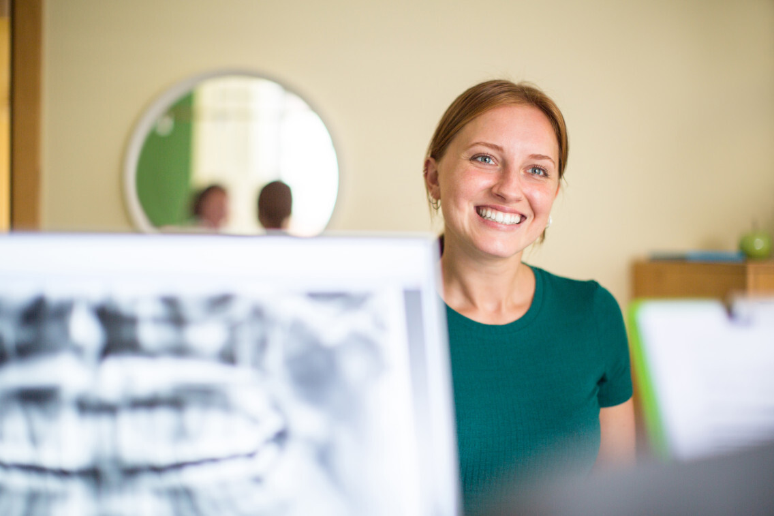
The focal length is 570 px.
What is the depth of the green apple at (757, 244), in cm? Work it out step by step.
Edges: (738, 244), (772, 244)
Physical size ≈ 14.5 cm
Size in the image = 772 − 738 = 34 px
Depth = focal length × physical size ÷ size in the image = 570 × 14.5 ÷ 34 = 243.1 cm
